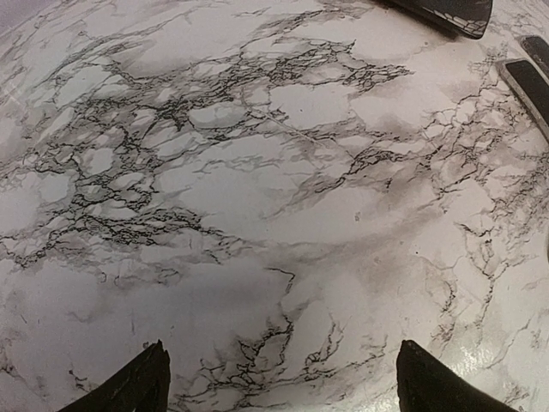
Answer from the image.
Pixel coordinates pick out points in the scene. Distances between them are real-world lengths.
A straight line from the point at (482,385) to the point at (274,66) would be 27.3 cm long.
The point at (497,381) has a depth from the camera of 13.3 cm.
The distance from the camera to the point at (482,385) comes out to 13.3 cm.
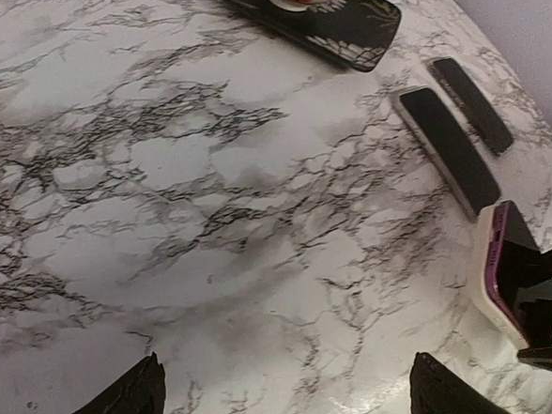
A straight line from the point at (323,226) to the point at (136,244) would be 12.6 cm long.
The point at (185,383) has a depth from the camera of 15.9 cm.
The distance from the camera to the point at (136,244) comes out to 18.2 cm.
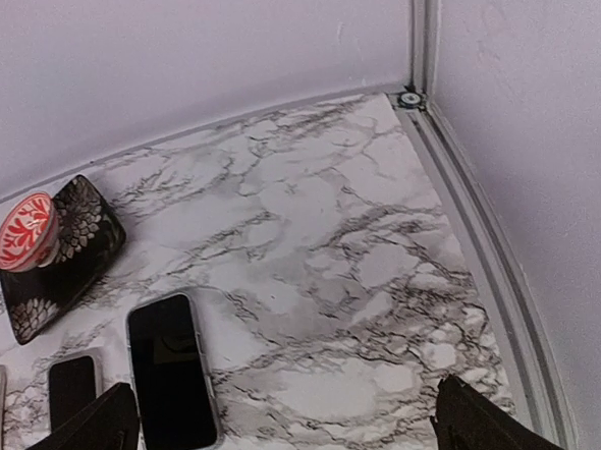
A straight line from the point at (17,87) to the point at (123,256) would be 32.5 cm long.
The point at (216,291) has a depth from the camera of 32.5 cm.
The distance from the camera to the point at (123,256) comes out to 36.9 cm.
